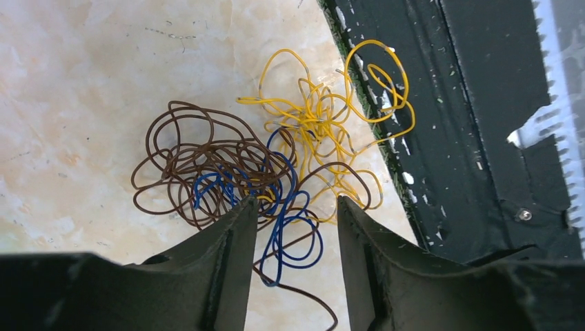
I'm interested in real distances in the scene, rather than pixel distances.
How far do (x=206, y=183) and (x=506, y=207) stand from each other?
0.233 metres

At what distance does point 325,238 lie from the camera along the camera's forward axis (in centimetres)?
24.4

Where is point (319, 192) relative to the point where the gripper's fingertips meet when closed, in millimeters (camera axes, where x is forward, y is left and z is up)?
(83, -17, -2)

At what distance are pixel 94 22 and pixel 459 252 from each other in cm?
31.9

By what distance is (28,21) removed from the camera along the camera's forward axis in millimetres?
188

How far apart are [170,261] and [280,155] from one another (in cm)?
15.1

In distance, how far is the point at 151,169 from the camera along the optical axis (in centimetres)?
22.1

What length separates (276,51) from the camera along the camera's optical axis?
0.654 ft

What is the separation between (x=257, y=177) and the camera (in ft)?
0.710

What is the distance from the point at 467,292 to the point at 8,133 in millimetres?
286

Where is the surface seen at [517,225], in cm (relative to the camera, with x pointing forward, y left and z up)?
(23.8, -17.8, -4.9)

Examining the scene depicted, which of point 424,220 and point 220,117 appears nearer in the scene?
point 220,117

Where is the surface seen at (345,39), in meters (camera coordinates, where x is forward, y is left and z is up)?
(0.198, -0.032, 0.084)

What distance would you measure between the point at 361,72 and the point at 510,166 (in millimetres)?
135

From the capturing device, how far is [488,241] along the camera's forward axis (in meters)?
0.244

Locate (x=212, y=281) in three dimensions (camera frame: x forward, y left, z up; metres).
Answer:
(0.072, 0.021, -0.028)

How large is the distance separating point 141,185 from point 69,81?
85 mm

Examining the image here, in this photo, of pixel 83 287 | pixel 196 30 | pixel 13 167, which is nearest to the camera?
pixel 83 287

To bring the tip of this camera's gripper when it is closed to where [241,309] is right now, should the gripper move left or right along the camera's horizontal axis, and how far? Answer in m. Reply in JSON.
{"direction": "left", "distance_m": 0.020}

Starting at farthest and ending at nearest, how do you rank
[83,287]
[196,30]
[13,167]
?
[13,167]
[196,30]
[83,287]

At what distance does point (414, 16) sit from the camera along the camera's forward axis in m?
0.194

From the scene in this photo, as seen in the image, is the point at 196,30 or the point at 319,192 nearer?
the point at 196,30

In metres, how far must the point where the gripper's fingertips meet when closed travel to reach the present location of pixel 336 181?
0.086

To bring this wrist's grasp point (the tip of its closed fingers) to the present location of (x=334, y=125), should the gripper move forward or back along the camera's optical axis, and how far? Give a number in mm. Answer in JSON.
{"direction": "forward", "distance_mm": 67}

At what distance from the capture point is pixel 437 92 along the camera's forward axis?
209mm

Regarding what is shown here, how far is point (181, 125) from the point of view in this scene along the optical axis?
21.2 centimetres
